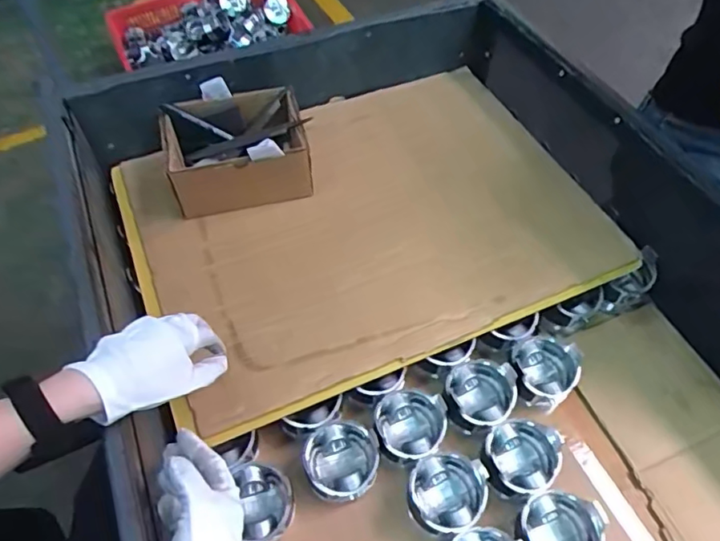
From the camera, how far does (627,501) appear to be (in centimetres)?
66.5

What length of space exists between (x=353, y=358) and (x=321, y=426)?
0.091m

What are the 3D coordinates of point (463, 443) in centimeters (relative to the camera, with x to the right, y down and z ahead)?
(13.0, 21.8, 68.5)

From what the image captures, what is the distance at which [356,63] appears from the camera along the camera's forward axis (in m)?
0.892

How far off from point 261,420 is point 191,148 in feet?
1.433

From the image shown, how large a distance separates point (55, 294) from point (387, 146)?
3.116 ft

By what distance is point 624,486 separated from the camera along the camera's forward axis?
2.210 feet

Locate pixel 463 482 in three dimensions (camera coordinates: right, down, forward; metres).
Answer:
(0.123, 0.252, 0.644)

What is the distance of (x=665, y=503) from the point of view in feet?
2.176

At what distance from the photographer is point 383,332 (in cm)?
69.0

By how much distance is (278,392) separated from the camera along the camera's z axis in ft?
2.093

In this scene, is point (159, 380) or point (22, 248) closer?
point (159, 380)

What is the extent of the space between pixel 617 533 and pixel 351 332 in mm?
396

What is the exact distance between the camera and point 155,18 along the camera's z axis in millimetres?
1766

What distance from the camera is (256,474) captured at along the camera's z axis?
627mm

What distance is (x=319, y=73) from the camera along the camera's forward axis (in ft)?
2.909

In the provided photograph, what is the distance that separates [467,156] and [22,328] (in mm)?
1059

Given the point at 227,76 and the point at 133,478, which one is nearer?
the point at 133,478

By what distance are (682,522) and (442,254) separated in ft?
1.436

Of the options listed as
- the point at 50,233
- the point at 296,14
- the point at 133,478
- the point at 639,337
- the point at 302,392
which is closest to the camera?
the point at 133,478

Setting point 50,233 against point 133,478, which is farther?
point 50,233

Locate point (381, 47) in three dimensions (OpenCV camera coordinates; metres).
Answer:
(0.035, -0.372, 0.905)

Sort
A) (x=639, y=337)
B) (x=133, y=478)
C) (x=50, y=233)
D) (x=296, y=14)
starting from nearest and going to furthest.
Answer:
1. (x=133, y=478)
2. (x=639, y=337)
3. (x=50, y=233)
4. (x=296, y=14)
